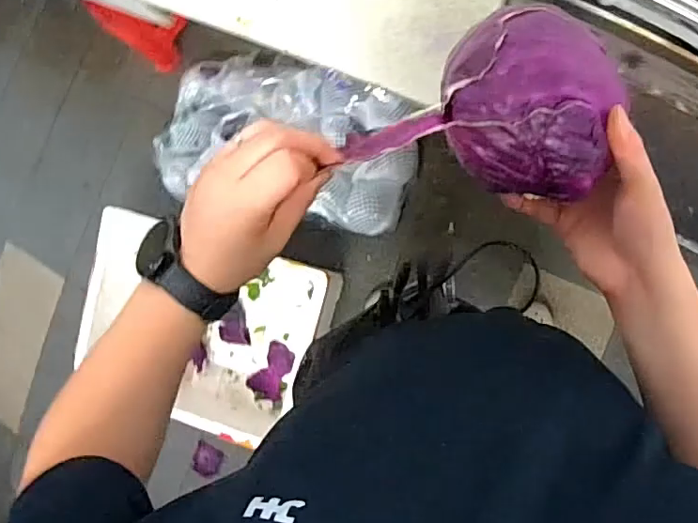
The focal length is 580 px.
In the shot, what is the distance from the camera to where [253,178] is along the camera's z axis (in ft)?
1.10

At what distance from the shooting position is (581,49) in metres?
0.31

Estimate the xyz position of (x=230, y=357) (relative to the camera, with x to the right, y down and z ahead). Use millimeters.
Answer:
(-318, 261, 1517)

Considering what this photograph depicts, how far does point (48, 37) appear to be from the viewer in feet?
5.84

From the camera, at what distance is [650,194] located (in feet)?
1.08

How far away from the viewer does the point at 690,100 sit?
545mm

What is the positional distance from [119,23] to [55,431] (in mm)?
1660

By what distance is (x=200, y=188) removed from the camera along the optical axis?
36.0cm

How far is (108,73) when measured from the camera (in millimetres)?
1724

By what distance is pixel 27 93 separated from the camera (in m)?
1.76

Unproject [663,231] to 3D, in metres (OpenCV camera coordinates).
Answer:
(0.207, -0.016, 0.338)

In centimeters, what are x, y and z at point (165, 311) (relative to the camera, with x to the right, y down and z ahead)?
(-12.2, 3.5, 37.0)

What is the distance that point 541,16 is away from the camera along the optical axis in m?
0.32

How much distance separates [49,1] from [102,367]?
2.00 meters

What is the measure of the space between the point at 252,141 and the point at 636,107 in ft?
1.47

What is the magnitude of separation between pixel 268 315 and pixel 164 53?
2.806 feet

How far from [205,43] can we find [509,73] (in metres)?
1.56
